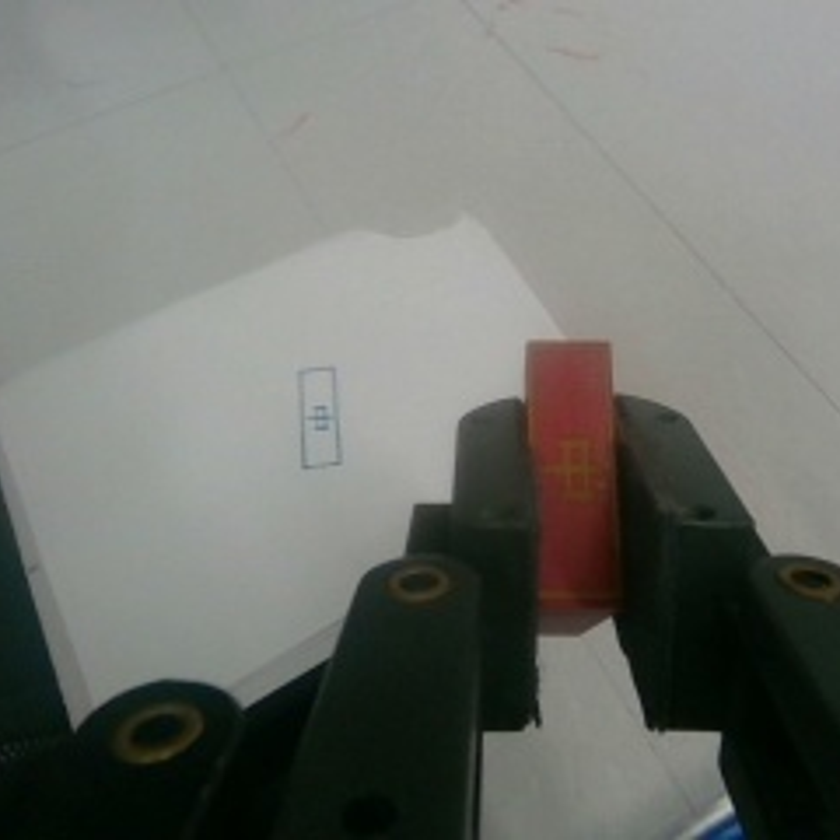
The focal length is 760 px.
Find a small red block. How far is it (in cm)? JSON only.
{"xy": [572, 481], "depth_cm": 9.4}
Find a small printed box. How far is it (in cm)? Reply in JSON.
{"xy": [320, 418], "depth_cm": 20.1}
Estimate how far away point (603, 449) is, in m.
0.10
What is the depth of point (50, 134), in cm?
25.3
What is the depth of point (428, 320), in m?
0.21
